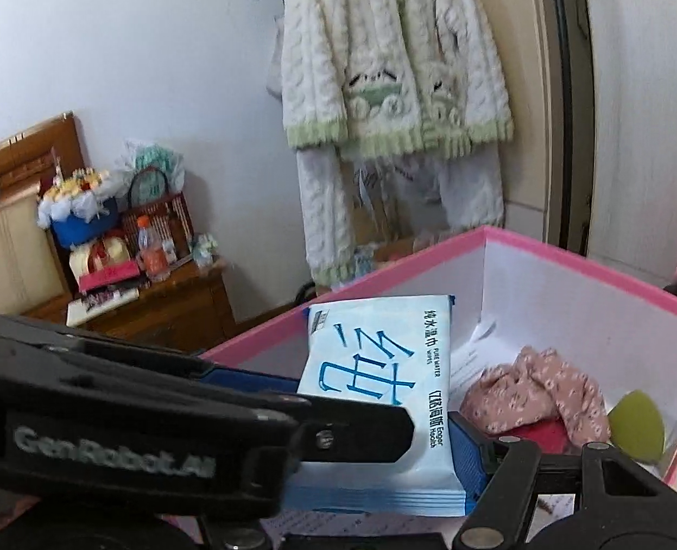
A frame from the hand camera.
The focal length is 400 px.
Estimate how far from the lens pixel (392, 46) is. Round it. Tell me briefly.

I'd say 77 centimeters.

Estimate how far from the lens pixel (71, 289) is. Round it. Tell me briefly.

I'd say 101 centimeters.

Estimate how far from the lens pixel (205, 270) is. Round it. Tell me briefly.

I'd say 103 centimeters.

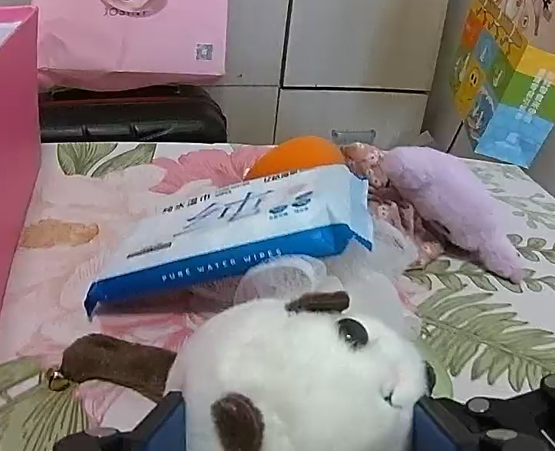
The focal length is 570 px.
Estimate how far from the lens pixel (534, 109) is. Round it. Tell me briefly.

I'd say 77 centimeters.

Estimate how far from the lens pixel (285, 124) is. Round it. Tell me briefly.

I'd say 115 centimeters.

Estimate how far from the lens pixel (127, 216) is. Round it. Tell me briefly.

I'd say 33 centimeters.

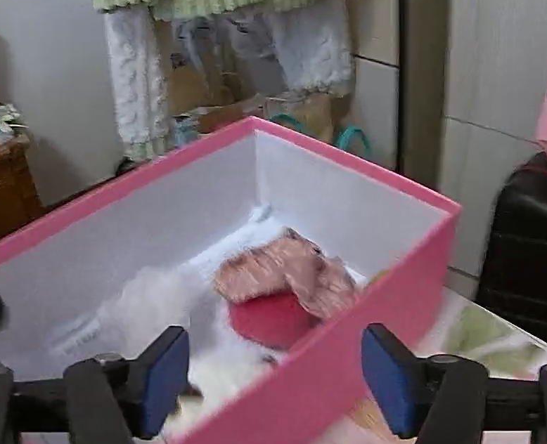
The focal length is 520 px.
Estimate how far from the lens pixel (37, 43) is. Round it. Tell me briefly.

I'd say 134 centimeters.

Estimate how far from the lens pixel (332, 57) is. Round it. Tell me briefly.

I'd say 121 centimeters.

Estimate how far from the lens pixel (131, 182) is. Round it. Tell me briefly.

I'd say 38 centimeters.

